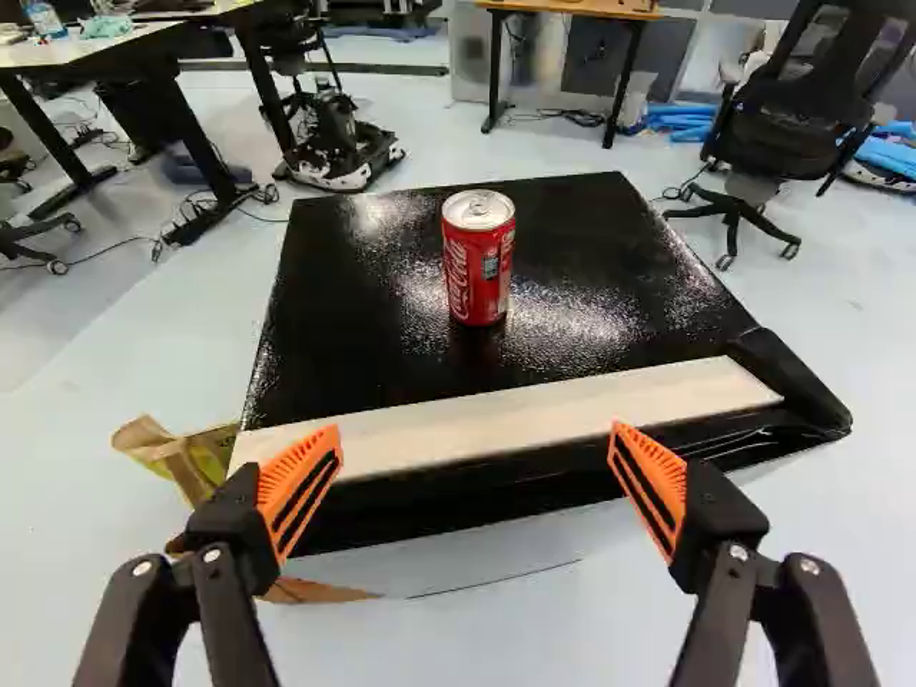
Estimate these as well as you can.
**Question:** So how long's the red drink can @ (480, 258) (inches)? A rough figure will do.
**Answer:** 4 in

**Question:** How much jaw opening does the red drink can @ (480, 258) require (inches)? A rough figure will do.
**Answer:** 2 in

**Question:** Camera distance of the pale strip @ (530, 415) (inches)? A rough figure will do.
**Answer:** 11 in

